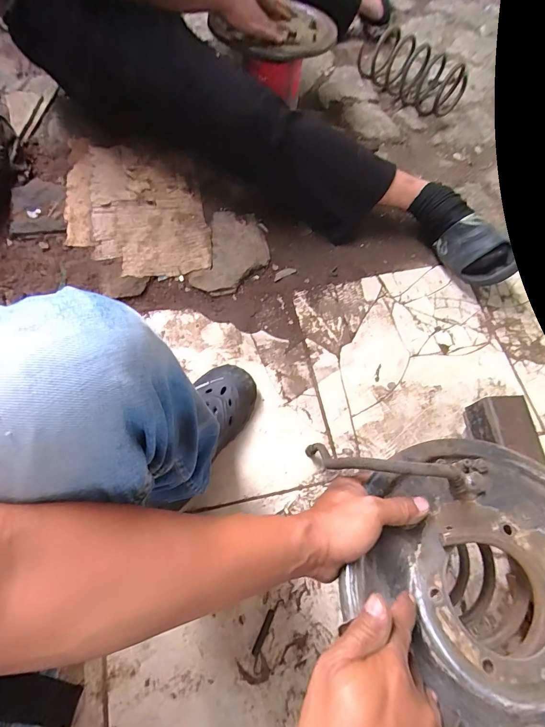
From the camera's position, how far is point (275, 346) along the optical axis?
0.730m

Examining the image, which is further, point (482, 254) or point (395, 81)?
point (395, 81)

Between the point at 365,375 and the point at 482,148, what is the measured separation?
715mm

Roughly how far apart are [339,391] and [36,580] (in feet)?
1.864

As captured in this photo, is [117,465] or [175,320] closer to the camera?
[117,465]

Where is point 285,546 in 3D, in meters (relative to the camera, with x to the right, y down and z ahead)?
(0.010, 0.144, 0.288)

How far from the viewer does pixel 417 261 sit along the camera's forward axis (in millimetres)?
811

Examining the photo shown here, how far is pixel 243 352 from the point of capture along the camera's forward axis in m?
0.723

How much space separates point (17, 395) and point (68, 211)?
77.6 centimetres

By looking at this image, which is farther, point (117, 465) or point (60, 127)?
point (60, 127)

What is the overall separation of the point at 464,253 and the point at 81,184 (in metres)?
0.833

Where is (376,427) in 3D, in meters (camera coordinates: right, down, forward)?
(0.192, 0.118, 0.673)

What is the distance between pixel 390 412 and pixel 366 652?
483 mm

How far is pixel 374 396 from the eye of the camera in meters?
0.696

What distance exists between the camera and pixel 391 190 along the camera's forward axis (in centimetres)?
74.3

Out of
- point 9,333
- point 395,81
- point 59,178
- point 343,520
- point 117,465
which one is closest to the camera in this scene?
point 9,333

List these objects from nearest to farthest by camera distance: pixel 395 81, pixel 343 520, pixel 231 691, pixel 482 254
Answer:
pixel 343 520
pixel 231 691
pixel 482 254
pixel 395 81

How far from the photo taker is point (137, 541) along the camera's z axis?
0.231 meters

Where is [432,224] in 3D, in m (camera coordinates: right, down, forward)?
(0.339, -0.295, 0.774)

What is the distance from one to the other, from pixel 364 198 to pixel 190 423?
0.647 metres

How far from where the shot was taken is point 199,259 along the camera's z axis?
30.80 inches

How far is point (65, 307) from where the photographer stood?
0.211m

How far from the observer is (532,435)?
50.9cm
